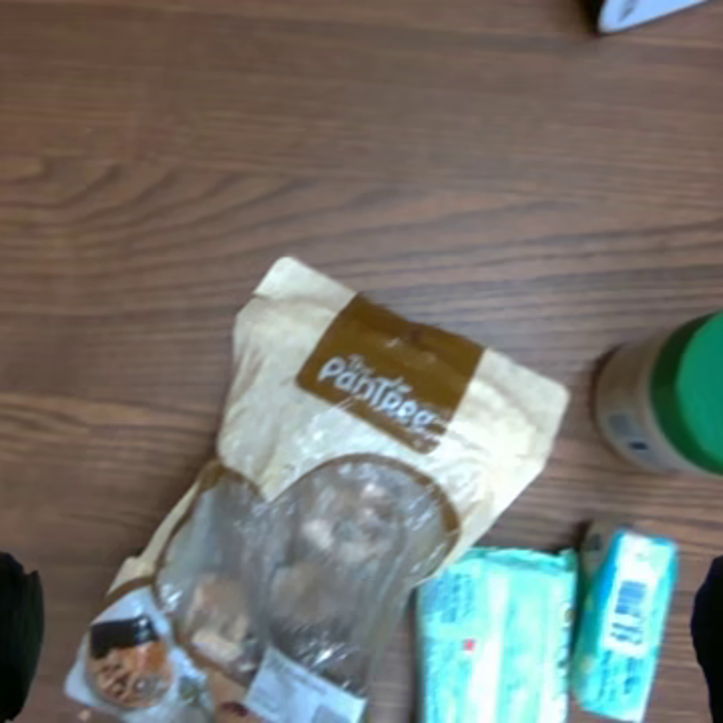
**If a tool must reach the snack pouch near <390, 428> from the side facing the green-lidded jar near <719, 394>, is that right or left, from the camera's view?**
right

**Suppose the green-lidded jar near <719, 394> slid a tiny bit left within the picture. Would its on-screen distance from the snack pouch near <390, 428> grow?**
no

